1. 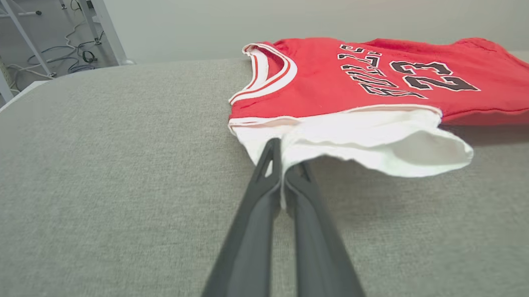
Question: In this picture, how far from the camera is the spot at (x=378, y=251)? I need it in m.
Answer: 0.164 meters

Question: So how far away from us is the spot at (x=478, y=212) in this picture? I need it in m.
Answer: 0.176 meters

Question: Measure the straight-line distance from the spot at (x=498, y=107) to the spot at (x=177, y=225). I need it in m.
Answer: 0.301 meters

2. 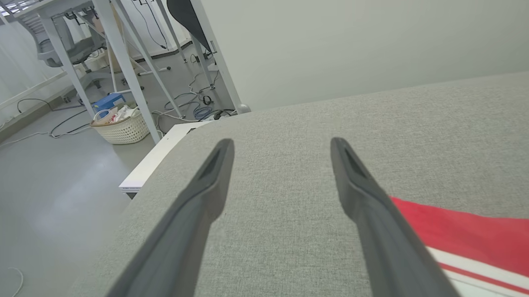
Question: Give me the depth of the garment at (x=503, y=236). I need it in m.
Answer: 0.176 meters

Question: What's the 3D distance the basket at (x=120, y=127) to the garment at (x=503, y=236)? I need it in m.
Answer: 1.519 meters

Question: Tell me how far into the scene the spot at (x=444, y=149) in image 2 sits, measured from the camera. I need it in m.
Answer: 0.263 meters

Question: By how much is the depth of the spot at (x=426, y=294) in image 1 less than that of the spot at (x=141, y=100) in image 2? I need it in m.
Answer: 0.950 meters

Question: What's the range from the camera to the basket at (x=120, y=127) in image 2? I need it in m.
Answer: 1.335 meters

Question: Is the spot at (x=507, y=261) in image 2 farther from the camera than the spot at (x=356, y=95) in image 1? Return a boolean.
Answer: false

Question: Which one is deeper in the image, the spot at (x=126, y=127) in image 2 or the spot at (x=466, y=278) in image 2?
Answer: the spot at (x=126, y=127) in image 2

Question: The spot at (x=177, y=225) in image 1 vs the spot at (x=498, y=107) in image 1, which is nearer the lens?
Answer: the spot at (x=177, y=225) in image 1

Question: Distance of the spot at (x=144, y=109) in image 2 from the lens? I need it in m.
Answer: 1.125 meters

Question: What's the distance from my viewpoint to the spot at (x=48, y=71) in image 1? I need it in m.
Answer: 1.121 meters

